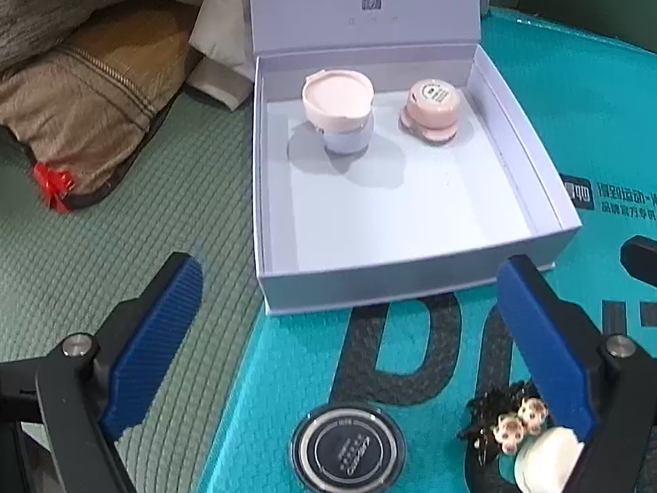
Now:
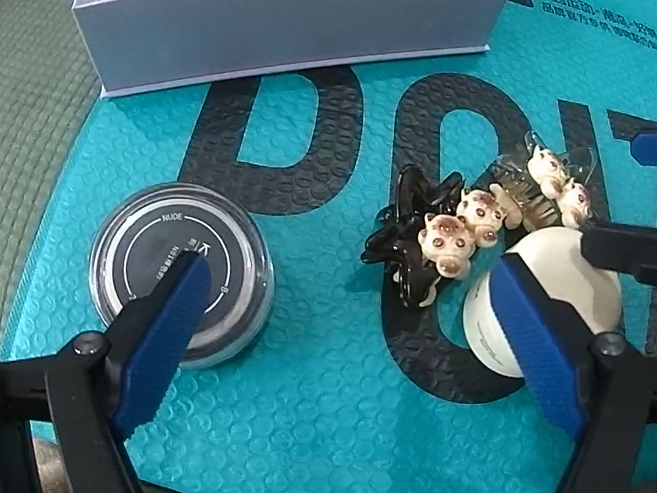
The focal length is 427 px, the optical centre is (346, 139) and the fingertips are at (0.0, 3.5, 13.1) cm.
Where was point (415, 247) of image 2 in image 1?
[491, 434]
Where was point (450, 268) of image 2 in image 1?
[510, 449]
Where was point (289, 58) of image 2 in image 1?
[410, 290]
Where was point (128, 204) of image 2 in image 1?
[314, 413]
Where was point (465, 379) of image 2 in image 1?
out of view
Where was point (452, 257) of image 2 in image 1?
[512, 443]
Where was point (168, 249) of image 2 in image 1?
[344, 441]
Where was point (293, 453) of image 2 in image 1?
out of view
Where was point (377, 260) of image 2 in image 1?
[467, 439]
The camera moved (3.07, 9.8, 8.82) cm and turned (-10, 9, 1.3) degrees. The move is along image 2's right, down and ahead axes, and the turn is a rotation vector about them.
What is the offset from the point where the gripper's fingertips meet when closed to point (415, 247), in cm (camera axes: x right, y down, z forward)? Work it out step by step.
In image 1: (491, 434)
Lens distortion: too large to triangulate
Depth by eye ≈ 15.4 cm
Right of the camera = (x - centre x) · depth / focal length = (415 - 346) · 15.4 / 427 = 2.5 cm
Down from the camera = (y - centre y) · depth / focal length = (247 - 139) · 15.4 / 427 = 3.9 cm
Offset = (right, down, depth) - fingertips = (2.5, 3.9, 15.4) - (0.0, 3.5, 13.1) = (2.5, 0.4, 2.3) cm
If I closed now, would that point be between the fingertips? no
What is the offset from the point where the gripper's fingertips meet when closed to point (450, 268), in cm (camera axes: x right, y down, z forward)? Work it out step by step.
In image 1: (510, 449)
Lens distortion: too large to triangulate
Depth by eye ≈ 14.2 cm
Right of the camera ≈ 3.7 cm
Down from the camera ≈ 4.5 cm
Offset = (right, down, depth) - fingertips = (3.7, 4.5, 14.2) - (0.0, 3.5, 13.1) = (3.7, 1.0, 1.1) cm
If I closed now, would that point be between the fingertips? maybe
